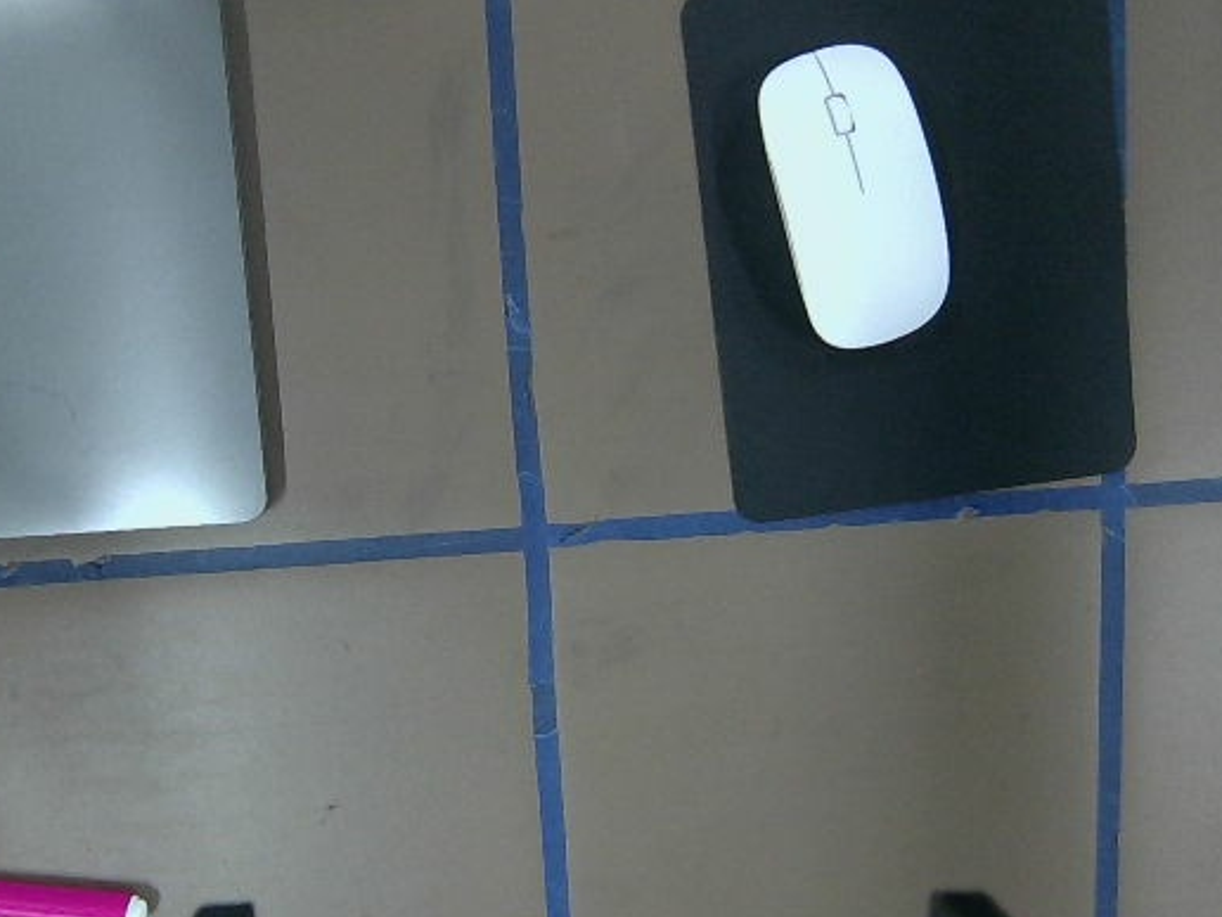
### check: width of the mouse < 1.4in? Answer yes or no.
no

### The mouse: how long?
4.4in

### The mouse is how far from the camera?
16.0in

